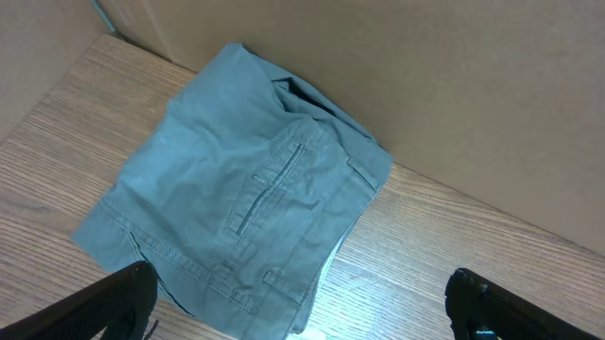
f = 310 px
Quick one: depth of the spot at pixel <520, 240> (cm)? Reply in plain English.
The spot at pixel <520, 240> appears at a camera distance of 45.9 cm.
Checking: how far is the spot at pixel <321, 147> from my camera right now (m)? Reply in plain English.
The range from the camera to the spot at pixel <321, 147> is 0.362 m.
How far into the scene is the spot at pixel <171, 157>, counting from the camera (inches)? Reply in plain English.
The z-distance from the camera to the spot at pixel <171, 157> is 13.0 in.
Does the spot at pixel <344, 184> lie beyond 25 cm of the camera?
Yes
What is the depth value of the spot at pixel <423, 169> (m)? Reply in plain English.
The distance between the lens and the spot at pixel <423, 169> is 0.439 m.
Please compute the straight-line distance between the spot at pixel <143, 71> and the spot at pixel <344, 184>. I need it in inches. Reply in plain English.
The direct distance between the spot at pixel <143, 71> and the spot at pixel <344, 184> works out to 13.6 in.
